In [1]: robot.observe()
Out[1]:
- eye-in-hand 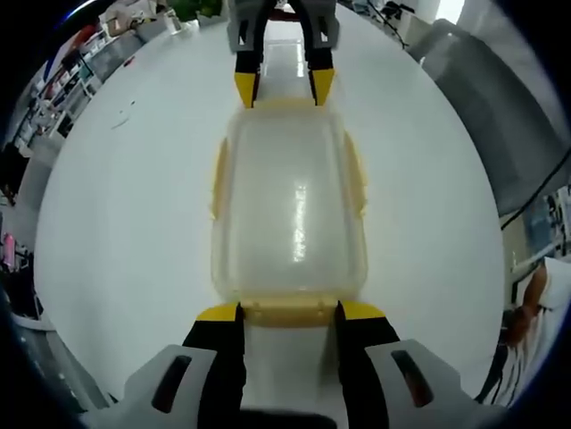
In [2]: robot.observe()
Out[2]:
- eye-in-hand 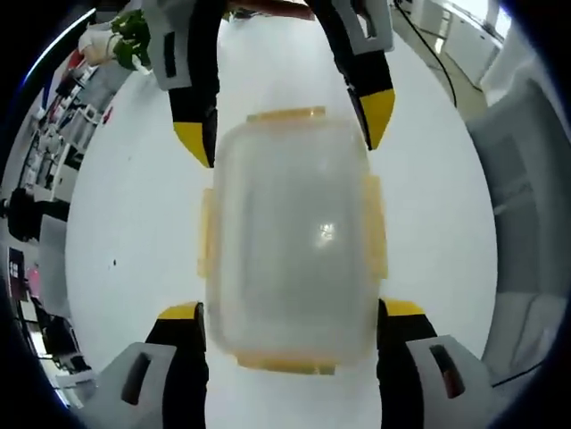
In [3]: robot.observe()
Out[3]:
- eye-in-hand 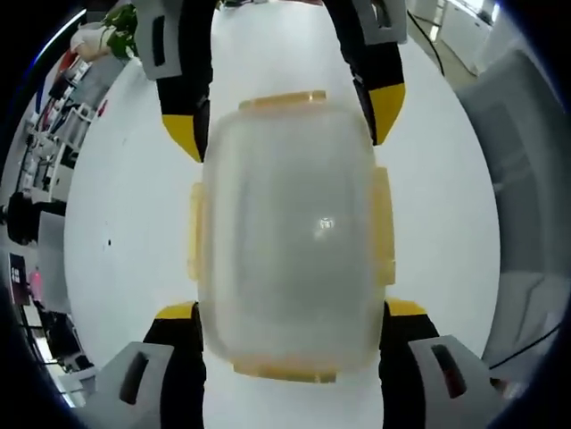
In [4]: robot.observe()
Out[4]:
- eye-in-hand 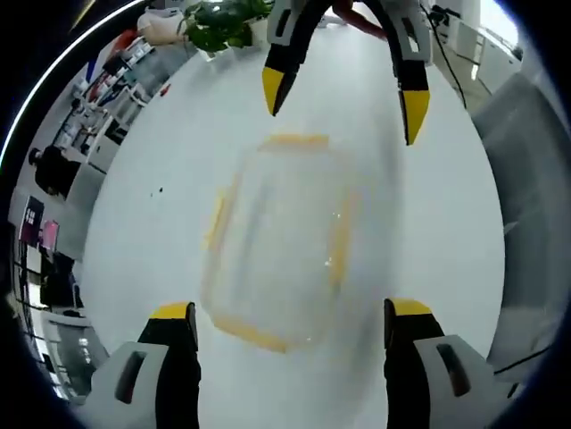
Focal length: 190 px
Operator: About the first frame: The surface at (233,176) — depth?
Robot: 6.1 inches
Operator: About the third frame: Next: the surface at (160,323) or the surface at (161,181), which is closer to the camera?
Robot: the surface at (160,323)
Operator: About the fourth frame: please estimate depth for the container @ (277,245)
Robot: 8.4 inches
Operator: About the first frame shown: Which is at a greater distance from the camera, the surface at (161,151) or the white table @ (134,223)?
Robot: the surface at (161,151)
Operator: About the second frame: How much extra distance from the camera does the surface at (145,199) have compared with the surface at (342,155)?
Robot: 1.5 inches
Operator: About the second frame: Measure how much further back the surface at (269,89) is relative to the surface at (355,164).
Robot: 1.9 inches
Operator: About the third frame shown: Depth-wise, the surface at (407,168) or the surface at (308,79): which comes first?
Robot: the surface at (407,168)
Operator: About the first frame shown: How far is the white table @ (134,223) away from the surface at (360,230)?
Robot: 8.5 inches
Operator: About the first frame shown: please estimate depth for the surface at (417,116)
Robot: 7.2 inches
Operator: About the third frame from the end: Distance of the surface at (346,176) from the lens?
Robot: 7.2 inches
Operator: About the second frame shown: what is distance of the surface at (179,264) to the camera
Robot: 7.6 inches
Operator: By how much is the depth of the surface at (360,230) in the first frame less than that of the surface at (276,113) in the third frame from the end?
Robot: 3.0 inches
